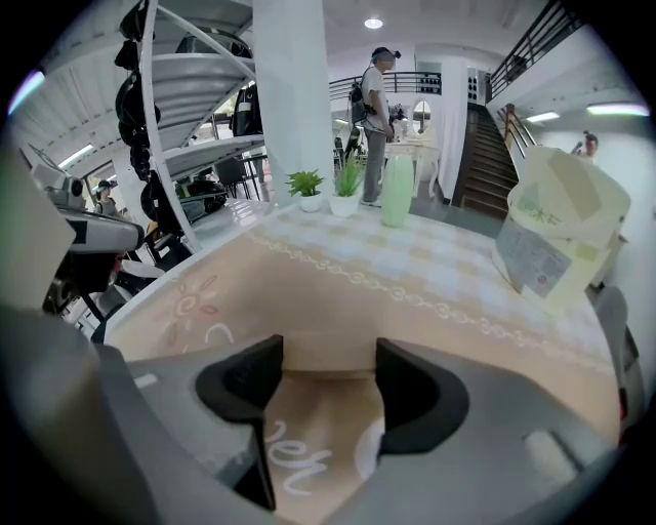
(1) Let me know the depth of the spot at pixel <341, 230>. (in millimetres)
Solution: Approximately 279 mm.
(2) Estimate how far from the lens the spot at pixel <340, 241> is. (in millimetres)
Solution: Approximately 249 mm.
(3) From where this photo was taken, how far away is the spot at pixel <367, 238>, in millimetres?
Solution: Approximately 252 mm.
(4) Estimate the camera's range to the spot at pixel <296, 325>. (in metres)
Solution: Approximately 0.138 m.
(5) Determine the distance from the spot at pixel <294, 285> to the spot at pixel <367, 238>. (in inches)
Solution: Approximately 5.7 in.
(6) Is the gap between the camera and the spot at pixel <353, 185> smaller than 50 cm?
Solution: Yes.
